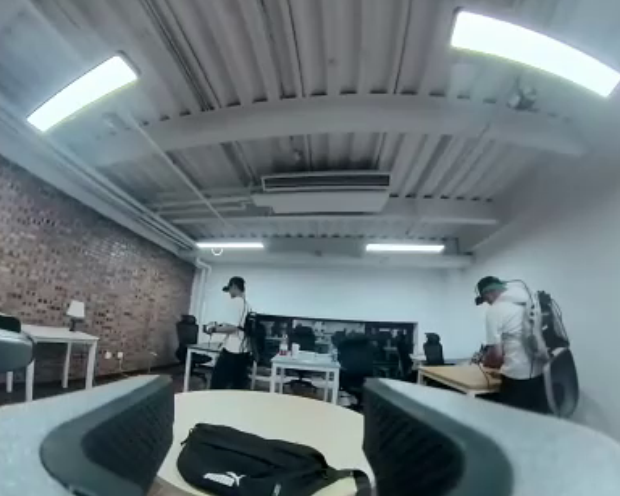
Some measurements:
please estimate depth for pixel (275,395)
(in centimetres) Pixel (275,395) has a depth from the camera of 124.2 cm.
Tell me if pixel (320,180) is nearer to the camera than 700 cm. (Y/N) Y
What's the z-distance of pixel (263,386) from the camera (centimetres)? Along the camera's viewing axis, pixel (263,386) is 387.0 cm out.
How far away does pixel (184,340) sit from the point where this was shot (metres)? In this image, the depth of pixel (184,340) is roughly 3.797 m.
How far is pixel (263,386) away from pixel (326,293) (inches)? Pixel (263,386) and pixel (326,293) sit about 85.5 in from each other.
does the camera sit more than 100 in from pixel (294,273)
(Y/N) Y
